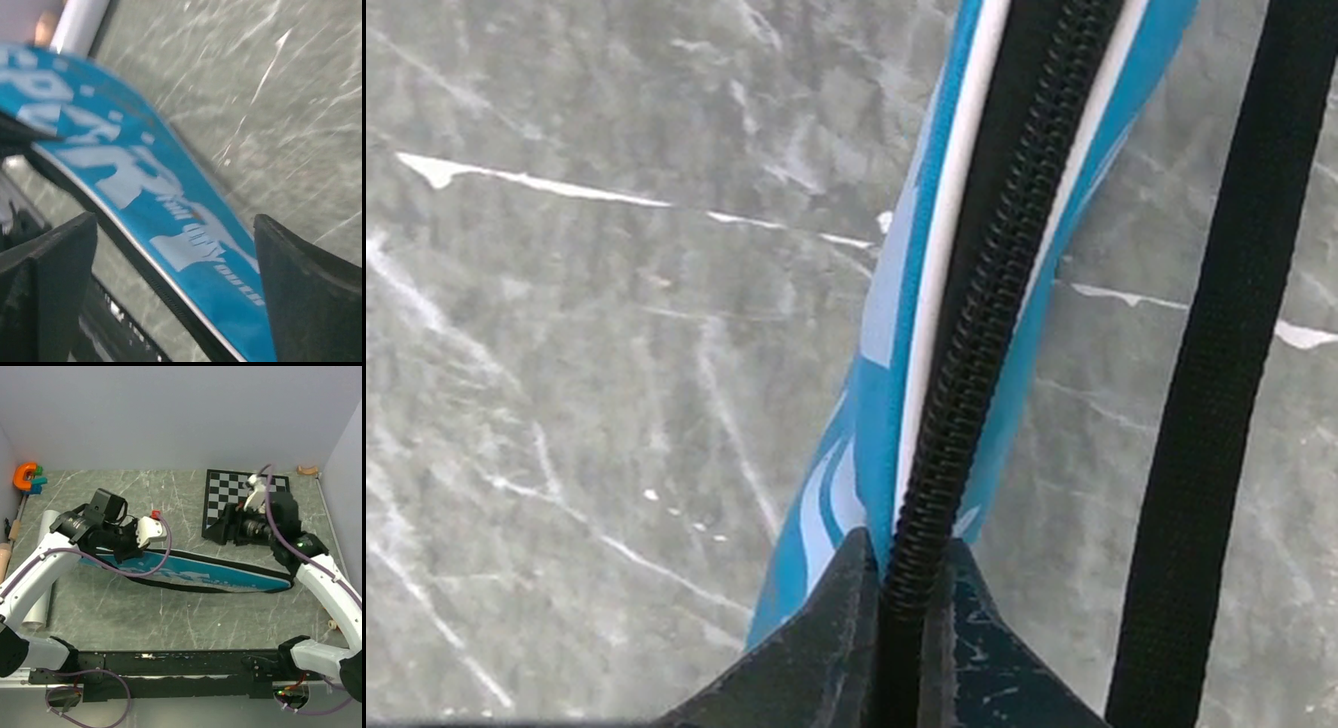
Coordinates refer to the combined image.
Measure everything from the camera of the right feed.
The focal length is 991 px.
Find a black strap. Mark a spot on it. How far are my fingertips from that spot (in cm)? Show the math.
Where the fingertips would meet: at (920, 554), depth ≈ 14.9 cm
Black strap: at (1231, 340), depth ≈ 32.1 cm
Forward = object depth - fingertip depth = 32.1 - 14.9 = 17.2 cm
Right of the fingertips ≈ 9.4 cm
Down from the fingertips ≈ -5.0 cm
Straight-line distance = sqrt(forward^2 + right^2 + down^2) = sqrt(17.2^2 + 9.4^2 + (-5.0)^2) = 20.2 cm
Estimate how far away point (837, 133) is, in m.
0.327
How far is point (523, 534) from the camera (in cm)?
36.1
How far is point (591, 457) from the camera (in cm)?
35.4
